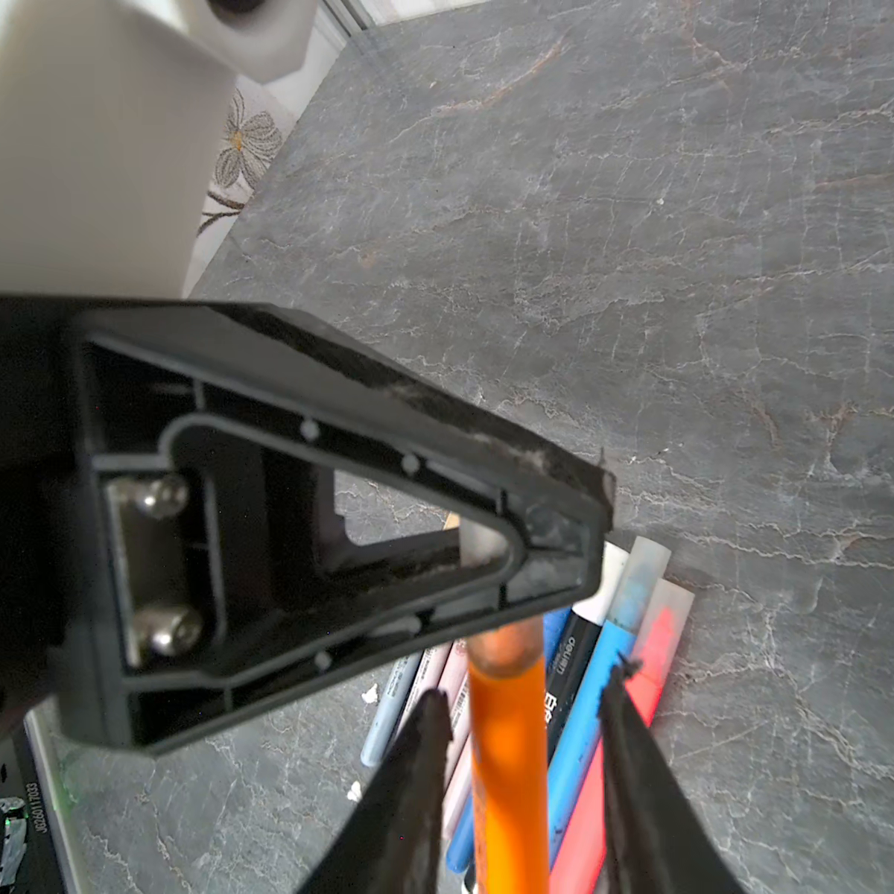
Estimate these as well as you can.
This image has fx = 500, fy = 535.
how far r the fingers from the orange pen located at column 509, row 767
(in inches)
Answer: 0.3
